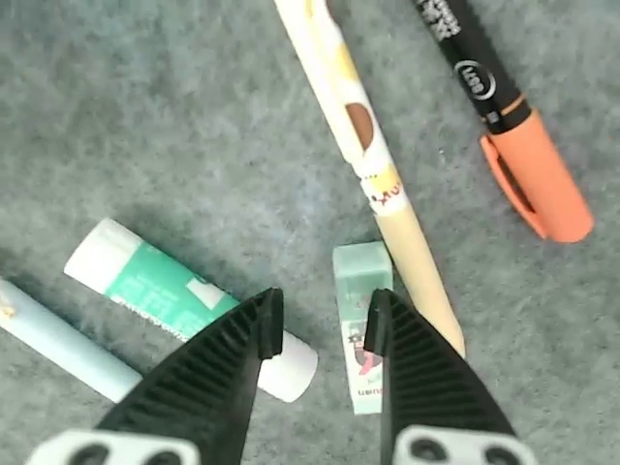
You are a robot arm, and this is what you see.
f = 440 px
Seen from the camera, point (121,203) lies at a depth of 5.2 in.
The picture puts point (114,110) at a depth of 4.7 in.
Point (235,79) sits 4.6 in from the camera.
